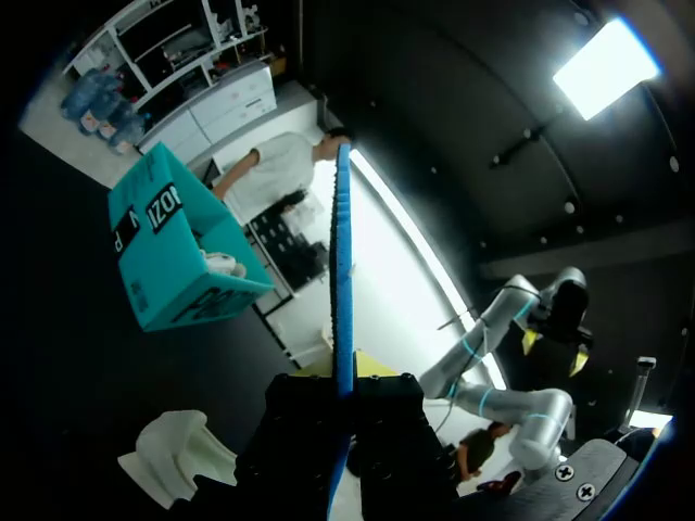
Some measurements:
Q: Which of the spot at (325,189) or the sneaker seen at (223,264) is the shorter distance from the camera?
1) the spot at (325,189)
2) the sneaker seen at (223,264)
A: 2
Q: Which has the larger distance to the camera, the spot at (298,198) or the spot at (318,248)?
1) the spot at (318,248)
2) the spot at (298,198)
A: 1
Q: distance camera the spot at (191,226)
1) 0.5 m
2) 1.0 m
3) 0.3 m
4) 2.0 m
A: 1
